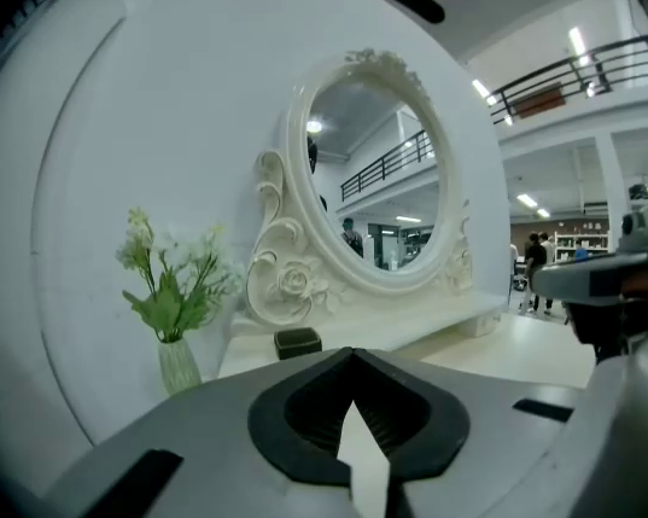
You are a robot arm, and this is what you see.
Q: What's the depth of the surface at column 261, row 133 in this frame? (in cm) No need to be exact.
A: Maybe 33cm.
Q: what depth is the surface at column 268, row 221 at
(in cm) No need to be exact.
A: That's 30cm.
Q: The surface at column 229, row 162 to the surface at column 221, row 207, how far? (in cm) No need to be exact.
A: ~9cm
